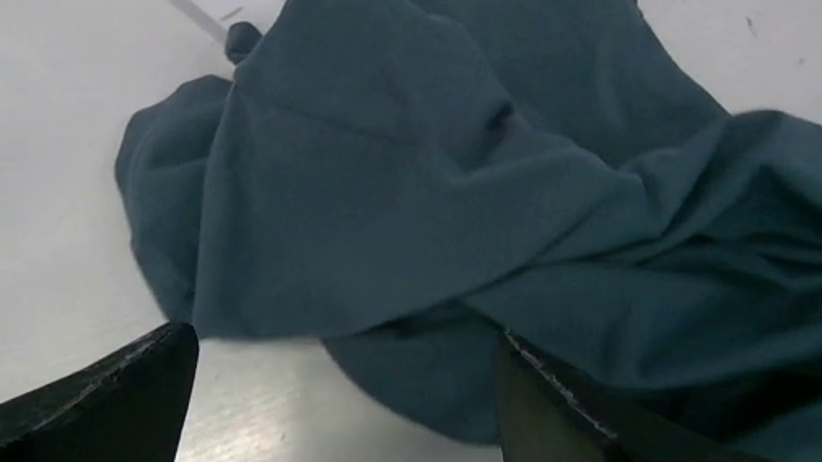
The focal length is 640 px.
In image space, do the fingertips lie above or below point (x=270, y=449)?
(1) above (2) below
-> (1) above
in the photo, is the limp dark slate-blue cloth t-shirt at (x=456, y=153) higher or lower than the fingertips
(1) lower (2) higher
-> (2) higher
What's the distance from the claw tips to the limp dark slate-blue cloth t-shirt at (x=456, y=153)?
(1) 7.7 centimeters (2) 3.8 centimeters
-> (1) 7.7 centimeters
